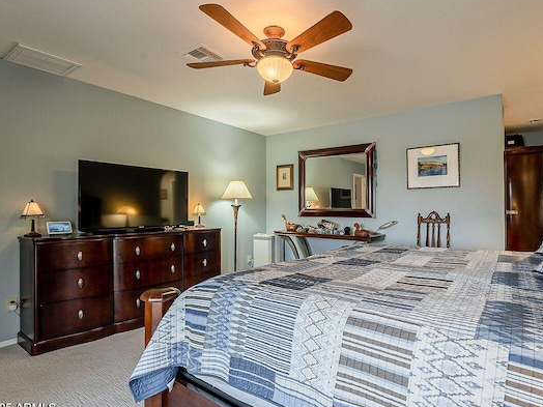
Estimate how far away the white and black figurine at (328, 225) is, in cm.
479.7
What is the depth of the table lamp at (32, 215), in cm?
275.4
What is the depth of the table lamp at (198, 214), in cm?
418.4
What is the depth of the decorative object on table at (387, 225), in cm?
424.6
